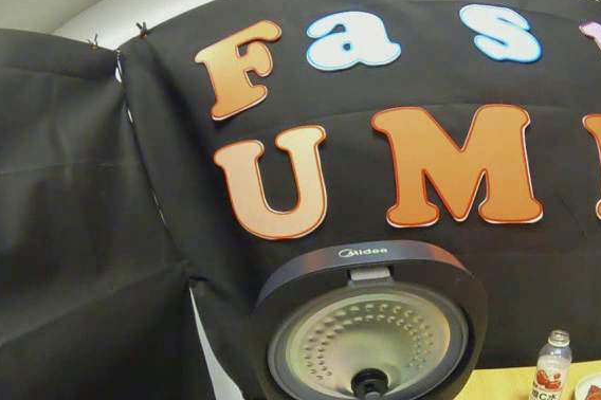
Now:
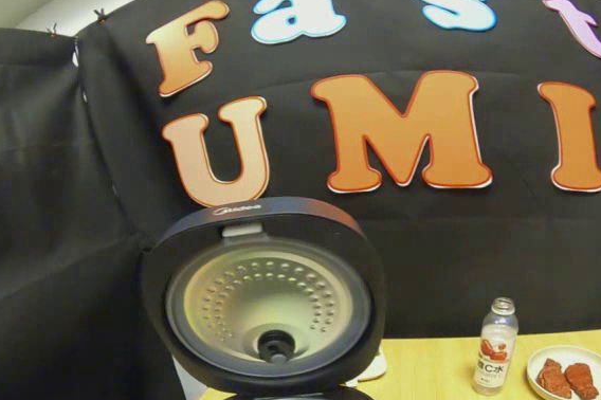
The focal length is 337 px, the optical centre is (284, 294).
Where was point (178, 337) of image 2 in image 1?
[274, 377]
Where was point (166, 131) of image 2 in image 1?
[218, 156]
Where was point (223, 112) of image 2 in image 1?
[280, 140]
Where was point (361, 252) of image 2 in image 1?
[473, 295]
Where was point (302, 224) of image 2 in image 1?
[426, 270]
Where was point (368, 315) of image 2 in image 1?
[463, 353]
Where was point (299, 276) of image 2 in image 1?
[408, 318]
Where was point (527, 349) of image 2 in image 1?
[574, 377]
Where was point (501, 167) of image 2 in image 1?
[550, 202]
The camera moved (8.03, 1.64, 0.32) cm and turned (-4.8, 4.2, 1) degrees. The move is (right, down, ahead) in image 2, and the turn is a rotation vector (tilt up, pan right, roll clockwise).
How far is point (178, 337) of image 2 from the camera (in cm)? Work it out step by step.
Same point in image 1: (274, 377)
Lens distortion: too large to triangulate
Estimated depth ≈ 36.1 cm
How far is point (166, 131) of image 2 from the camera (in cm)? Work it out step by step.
Same point in image 1: (218, 156)
Lens distortion: too large to triangulate
Estimated depth ≈ 84.4 cm
